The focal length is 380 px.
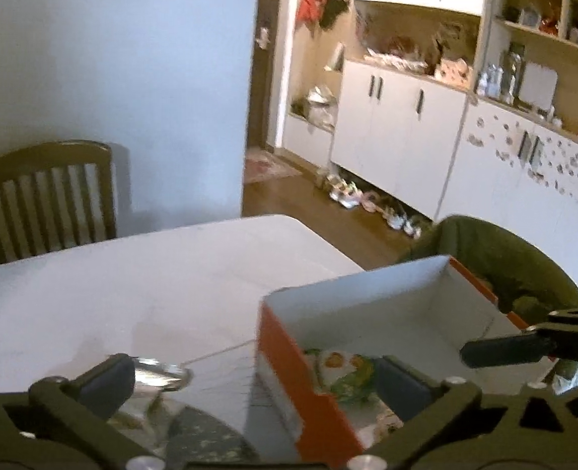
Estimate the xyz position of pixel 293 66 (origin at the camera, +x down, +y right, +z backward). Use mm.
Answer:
(-1401, 59, -2900)

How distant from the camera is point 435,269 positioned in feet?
1.586

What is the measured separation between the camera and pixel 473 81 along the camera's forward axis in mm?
1715

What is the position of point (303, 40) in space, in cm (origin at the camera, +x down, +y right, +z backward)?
(-161.5, 14.7, -281.3)

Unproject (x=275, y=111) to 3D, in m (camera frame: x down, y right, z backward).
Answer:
(-1.056, -0.101, -3.097)

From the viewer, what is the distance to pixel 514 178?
1634 mm

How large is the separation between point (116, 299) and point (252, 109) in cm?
288.0

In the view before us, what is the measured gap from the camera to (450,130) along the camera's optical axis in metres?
1.896

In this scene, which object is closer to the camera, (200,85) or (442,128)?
(200,85)

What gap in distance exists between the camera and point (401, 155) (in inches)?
87.30

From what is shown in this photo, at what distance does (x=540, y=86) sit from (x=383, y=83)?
0.989 meters

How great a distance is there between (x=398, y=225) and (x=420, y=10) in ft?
4.639

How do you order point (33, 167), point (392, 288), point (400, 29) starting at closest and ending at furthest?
point (392, 288) → point (33, 167) → point (400, 29)

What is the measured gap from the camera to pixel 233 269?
1.854 ft

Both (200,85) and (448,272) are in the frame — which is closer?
(448,272)

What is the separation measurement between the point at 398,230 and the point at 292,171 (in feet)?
3.406

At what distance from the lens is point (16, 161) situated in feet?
2.794

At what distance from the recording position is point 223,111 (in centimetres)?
130.1

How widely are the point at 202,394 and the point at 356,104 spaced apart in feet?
7.806

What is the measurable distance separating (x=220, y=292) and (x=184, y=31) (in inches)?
37.87

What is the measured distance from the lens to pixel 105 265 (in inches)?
20.76

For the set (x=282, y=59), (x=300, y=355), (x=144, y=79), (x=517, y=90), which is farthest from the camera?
(x=282, y=59)

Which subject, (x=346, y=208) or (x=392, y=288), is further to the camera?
(x=346, y=208)
